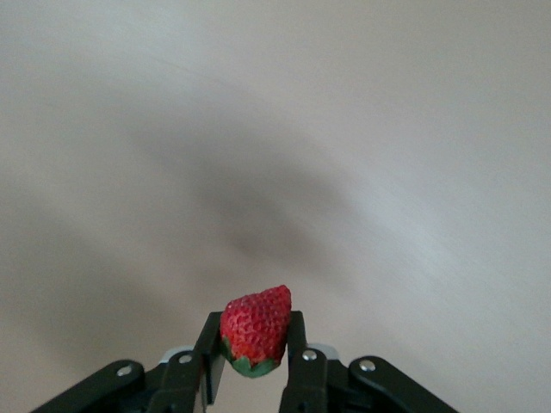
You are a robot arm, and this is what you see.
1. How broad is the red strawberry? Answer in a sentence.
A grasp on the red strawberry requires a jaw opening of about 1.1 inches.
2. how far away is the red strawberry from the camera in this shot
Answer in a sentence.
In camera coordinates, the red strawberry has a depth of 5.2 inches.
